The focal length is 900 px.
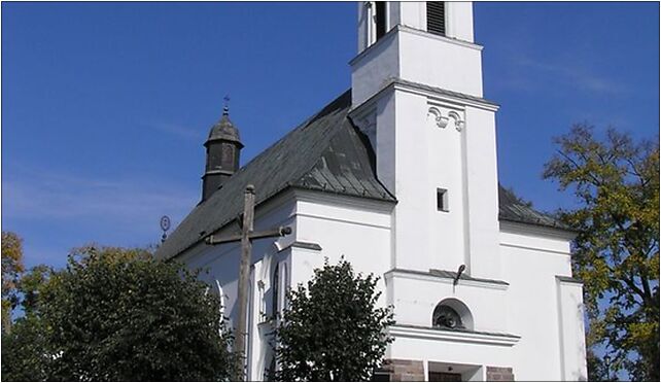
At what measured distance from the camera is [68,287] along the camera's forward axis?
22.7 m

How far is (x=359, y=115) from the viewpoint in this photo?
1182 inches

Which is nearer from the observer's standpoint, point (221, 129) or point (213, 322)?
point (213, 322)

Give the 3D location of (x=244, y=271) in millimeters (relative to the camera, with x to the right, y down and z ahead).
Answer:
(-1609, 1493, 16828)

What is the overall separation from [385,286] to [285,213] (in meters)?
3.71

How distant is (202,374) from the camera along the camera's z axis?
66.0ft

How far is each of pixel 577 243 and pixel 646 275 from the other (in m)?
2.82

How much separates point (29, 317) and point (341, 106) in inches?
567

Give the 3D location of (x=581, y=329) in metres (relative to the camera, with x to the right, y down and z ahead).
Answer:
(8.05, 4.44, 28.86)

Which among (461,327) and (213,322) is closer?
(213,322)

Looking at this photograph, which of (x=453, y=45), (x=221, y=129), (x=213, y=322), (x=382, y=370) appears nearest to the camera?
(x=213, y=322)

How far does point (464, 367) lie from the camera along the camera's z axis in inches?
1030

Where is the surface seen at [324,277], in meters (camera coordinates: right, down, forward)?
(-0.14, 2.09, 21.86)

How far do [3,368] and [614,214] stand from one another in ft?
77.1

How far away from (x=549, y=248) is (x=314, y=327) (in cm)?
1155

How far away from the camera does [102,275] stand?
73.8 ft

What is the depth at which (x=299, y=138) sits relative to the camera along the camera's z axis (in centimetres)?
3566

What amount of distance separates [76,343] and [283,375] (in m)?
5.06

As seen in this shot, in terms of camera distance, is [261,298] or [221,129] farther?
[221,129]

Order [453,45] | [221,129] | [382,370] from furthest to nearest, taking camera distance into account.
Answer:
[221,129] → [453,45] → [382,370]

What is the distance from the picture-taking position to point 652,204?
33.1 meters

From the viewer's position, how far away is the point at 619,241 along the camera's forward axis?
33.6 meters

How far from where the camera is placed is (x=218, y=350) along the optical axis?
20188 millimetres
